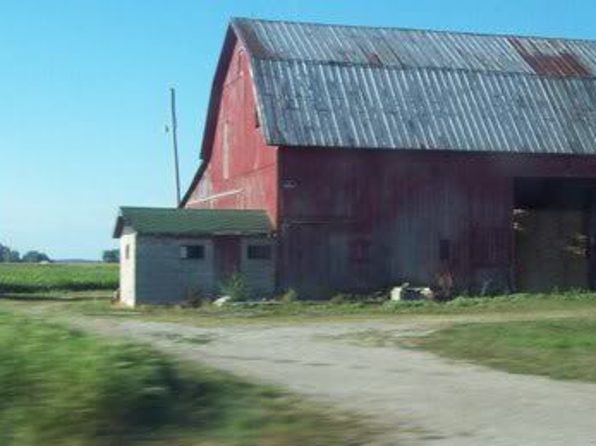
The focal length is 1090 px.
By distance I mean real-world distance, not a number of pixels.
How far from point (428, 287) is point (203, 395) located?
960 inches

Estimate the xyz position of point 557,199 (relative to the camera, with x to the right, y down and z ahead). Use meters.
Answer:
(9.77, -0.87, 40.89)

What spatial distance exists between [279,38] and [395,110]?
508 cm

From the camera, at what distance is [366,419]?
11.8 meters

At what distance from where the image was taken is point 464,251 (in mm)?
36376

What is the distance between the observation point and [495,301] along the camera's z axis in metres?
33.7

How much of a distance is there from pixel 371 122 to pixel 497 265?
6.45 m

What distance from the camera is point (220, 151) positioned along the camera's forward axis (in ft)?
139

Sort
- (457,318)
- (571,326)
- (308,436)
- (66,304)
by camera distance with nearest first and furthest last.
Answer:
(308,436) < (571,326) < (457,318) < (66,304)

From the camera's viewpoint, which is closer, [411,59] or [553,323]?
[553,323]

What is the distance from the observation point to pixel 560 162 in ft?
123

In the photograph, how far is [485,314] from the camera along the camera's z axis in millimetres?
28559

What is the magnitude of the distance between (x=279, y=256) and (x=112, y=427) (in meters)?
24.5

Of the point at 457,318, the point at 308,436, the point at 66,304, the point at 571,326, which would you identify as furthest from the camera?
the point at 66,304

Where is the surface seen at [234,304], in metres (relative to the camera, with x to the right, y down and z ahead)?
(-1.85, 2.38, 32.28)

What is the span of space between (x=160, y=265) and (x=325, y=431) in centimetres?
2309

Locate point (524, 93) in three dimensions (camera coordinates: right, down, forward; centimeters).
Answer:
(810, -463, 3863)

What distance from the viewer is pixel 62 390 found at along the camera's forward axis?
9958 mm

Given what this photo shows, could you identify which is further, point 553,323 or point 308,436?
point 553,323

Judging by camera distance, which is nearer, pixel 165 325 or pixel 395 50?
pixel 165 325

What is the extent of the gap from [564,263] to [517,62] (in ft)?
25.7

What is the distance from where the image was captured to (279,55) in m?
36.8

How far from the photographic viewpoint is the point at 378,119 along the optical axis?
36036 mm
